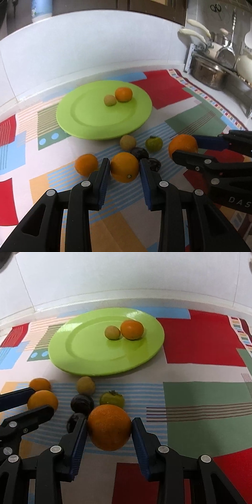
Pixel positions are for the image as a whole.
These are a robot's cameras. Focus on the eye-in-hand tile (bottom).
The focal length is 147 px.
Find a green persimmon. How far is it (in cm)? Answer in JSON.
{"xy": [112, 398], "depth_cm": 16.5}
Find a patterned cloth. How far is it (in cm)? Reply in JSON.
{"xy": [202, 404], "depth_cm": 16.4}
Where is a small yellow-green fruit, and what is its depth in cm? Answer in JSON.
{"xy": [112, 333], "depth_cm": 25.1}
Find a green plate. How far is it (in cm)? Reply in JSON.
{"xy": [83, 356], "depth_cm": 24.5}
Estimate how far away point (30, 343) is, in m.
0.32
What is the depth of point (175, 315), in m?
0.30
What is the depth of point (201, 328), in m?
0.26
